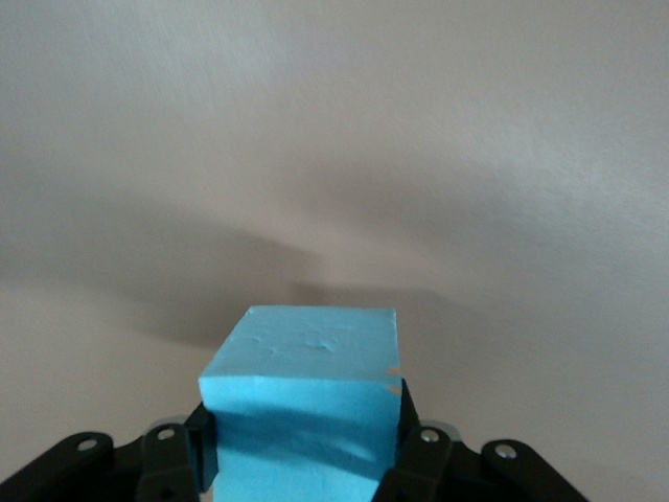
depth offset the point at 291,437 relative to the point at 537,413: -141 millimetres
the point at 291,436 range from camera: 123 millimetres
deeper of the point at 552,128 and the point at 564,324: the point at 564,324
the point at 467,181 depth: 213 millimetres
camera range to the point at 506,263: 229 millimetres
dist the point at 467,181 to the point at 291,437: 154 millimetres
